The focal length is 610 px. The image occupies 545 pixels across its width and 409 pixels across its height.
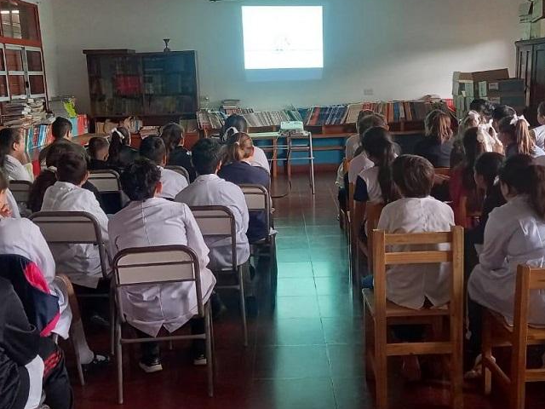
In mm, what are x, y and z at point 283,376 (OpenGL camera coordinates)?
(56, -842, -3000)

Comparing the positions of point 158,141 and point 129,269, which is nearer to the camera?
point 129,269

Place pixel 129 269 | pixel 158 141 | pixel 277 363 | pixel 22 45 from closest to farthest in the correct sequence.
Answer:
pixel 129 269, pixel 277 363, pixel 158 141, pixel 22 45

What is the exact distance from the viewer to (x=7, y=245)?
2.42 m

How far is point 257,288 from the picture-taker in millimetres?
4186

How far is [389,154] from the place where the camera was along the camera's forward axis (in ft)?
13.1

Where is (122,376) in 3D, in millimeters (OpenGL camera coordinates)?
(-718, -819, -2899)

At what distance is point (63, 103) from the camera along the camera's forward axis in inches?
344

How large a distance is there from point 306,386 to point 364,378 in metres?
0.29

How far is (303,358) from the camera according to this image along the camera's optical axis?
10.4 ft

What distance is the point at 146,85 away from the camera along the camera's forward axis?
30.6 ft

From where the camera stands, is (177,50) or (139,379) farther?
(177,50)

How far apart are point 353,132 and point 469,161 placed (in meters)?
5.24

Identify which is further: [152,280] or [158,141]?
[158,141]

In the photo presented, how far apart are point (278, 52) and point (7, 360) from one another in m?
8.16

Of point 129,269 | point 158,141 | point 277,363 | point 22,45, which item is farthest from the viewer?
point 22,45

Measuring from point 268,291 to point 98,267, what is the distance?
1.25 m

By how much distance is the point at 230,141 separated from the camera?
5107mm

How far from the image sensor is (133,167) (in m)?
2.81

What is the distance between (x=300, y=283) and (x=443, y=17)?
6.43m

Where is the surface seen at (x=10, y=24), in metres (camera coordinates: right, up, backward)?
(-3.45, 2.37, -7.93)

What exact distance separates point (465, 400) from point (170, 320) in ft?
4.47

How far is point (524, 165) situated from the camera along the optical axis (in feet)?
8.43
